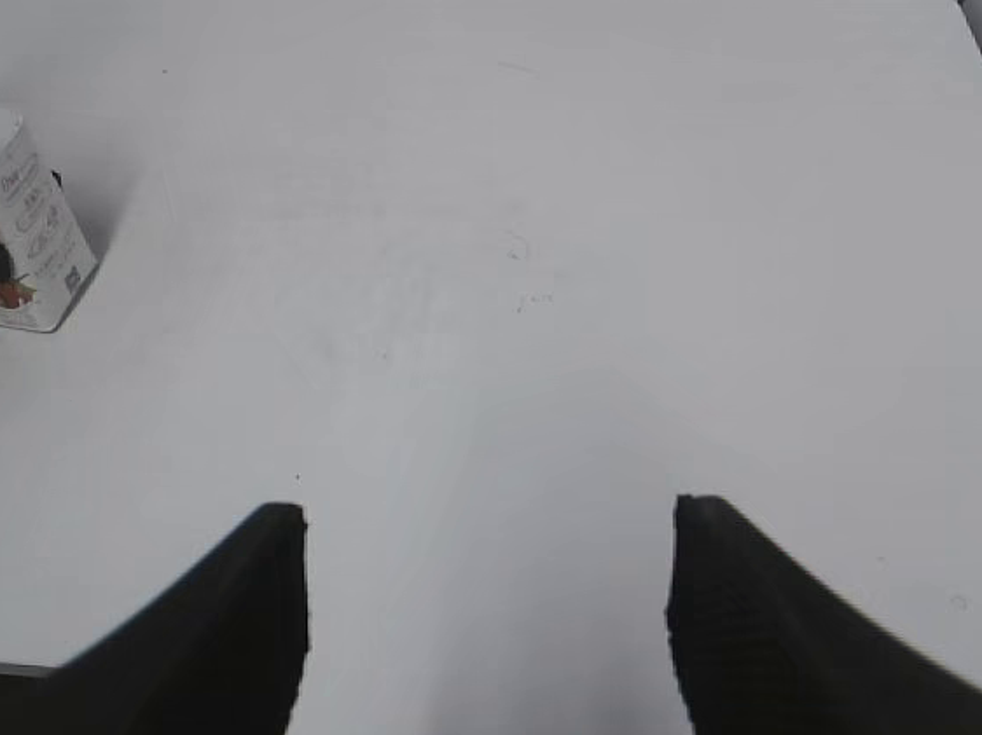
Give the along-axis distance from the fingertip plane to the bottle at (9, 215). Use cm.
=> The bottle at (9, 215) is 27.7 cm ahead.
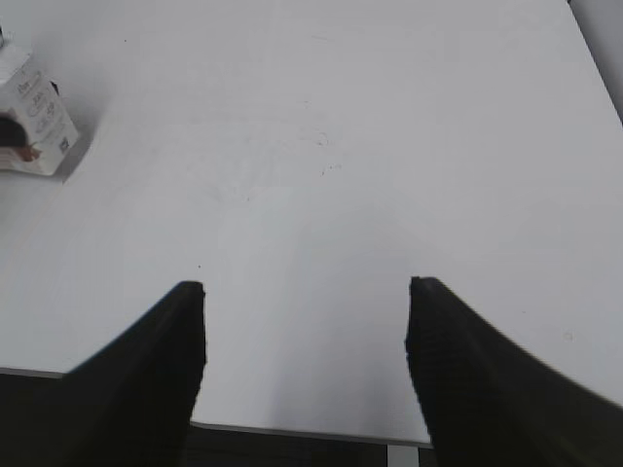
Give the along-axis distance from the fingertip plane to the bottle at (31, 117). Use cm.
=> The bottle at (31, 117) is 28.0 cm ahead.
